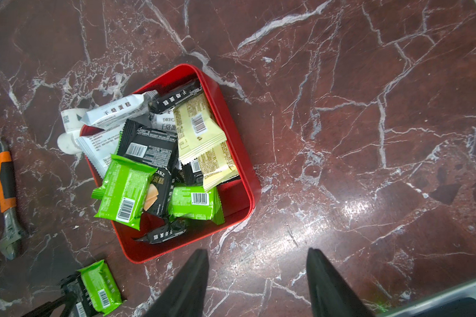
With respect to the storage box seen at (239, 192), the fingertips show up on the right side of the frame.
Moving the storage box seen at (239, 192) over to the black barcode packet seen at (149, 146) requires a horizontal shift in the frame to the left.
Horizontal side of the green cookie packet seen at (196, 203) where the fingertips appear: right
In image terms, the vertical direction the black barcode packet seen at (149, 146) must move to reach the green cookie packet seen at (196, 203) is down.
